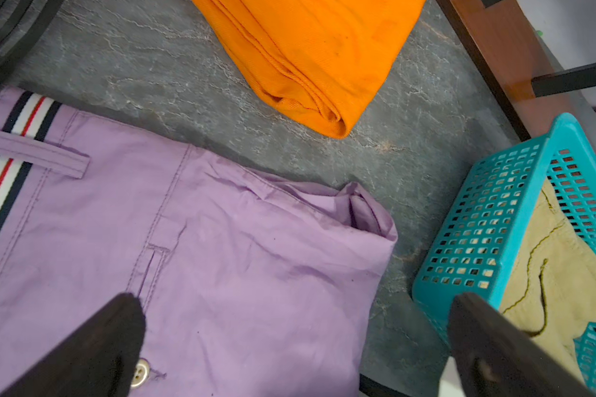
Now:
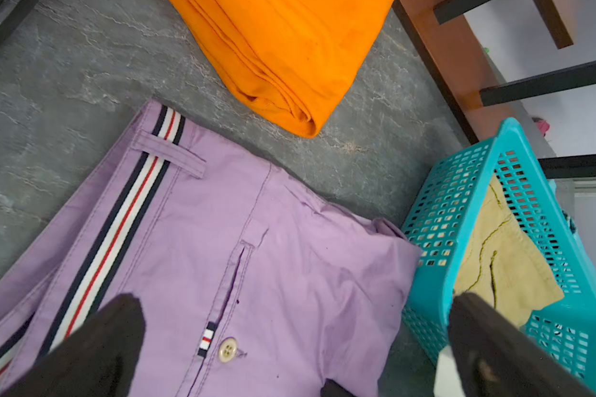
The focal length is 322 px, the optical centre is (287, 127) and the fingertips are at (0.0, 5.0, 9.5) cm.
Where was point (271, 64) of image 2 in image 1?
[297, 62]
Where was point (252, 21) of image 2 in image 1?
[276, 16]
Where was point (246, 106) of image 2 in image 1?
[272, 107]
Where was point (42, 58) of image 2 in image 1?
[66, 66]
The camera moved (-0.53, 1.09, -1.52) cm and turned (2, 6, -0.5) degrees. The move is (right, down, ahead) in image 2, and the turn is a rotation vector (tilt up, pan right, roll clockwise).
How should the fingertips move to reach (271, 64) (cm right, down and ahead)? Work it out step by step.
Match in image 1: (297, 62)
Lens distortion: small
With the camera's turn undone = (297, 62) rotated by (-2, -6, 0.5) degrees = (264, 73)
Disparity in y = 73 − 64 = 9 px, too small to triangulate
Depth ≈ 29.6 cm
Right of the camera ≈ -1.5 cm
Down from the camera ≈ -5.4 cm
Offset = (right, down, depth) − fingertips = (-1.5, -5.4, 29.6) − (0.0, 5.0, 9.5) = (-1.5, -10.4, 20.1) cm
Between the fingers? no
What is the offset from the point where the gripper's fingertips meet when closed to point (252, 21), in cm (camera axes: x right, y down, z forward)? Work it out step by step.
Match in image 1: (276, 16)
Lens distortion: small
With the camera's turn undone = (276, 16) rotated by (-2, -6, 0.5) degrees = (243, 27)
Disparity in x = 243 − 252 = -9 px, too small to triangulate
Depth ≈ 28.5 cm
Right of the camera ≈ -3.1 cm
Down from the camera ≈ -8.8 cm
Offset = (right, down, depth) − fingertips = (-3.1, -8.8, 28.5) − (0.0, 5.0, 9.5) = (-3.1, -13.8, 19.0) cm
Between the fingers? no
